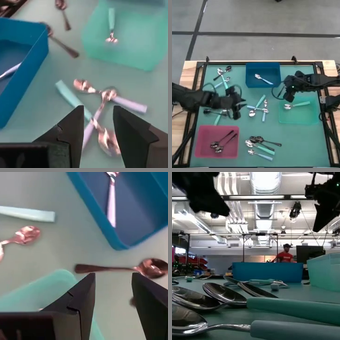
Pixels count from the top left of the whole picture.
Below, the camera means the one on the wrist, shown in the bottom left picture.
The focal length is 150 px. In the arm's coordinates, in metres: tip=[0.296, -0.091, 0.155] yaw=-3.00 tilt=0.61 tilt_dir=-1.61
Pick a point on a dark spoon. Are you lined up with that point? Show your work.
Dark spoon: pixel (125, 268)
Where the gripper would land if it went straight down: (97, 288)
Error right in the image ≈ 0.049 m
Error up in the image ≈ 0.035 m
Image right, in the arm's axes = (cos(yaw), sin(yaw)) = (cos(-3.00), sin(-3.00)) = (-0.990, -0.141)
Image up, in the arm's axes = (-sin(yaw), cos(yaw)) = (0.141, -0.990)
Move = error right × image right + error up × image up = 0.049 × (-0.990, -0.141) + 0.035 × (0.141, -0.990) = (-0.044, -0.042) m
New position = tip + move = (0.296, -0.091) + (-0.044, -0.042) = (0.252, -0.133) m
Length of the move = √((-0.044)² + (-0.042)²) = 0.061 m
Lined up (within 0.02 m)? 0.061 ≥ 0.02, so no
